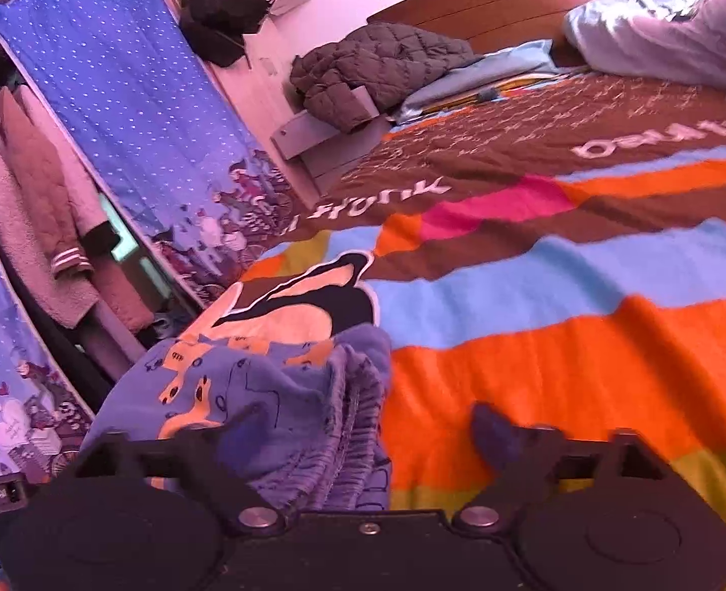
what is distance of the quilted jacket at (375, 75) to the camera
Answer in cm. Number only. 120.0
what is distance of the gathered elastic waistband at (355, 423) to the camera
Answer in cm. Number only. 14.9
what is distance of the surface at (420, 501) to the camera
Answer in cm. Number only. 13.0
